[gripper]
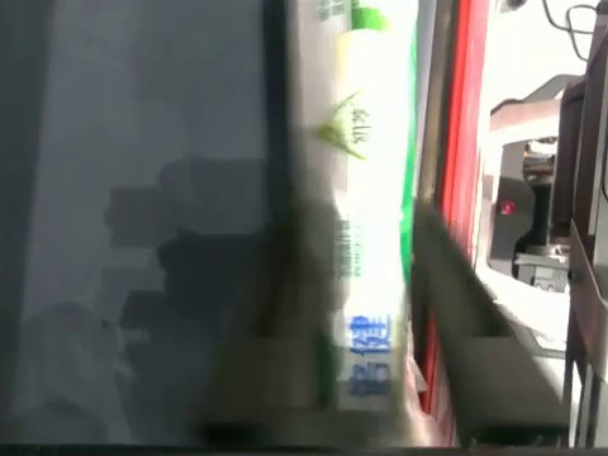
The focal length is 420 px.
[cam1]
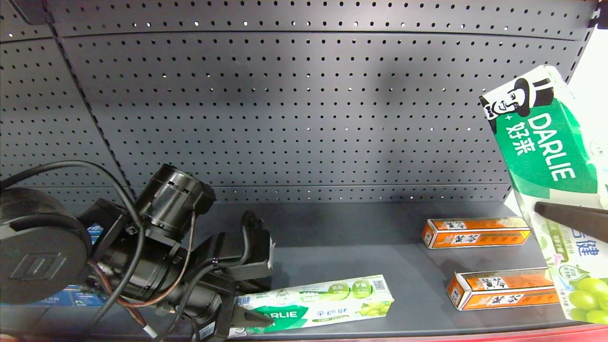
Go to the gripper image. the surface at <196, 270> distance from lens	16 cm
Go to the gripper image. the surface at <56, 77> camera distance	16 cm
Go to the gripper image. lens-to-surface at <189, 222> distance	16 cm
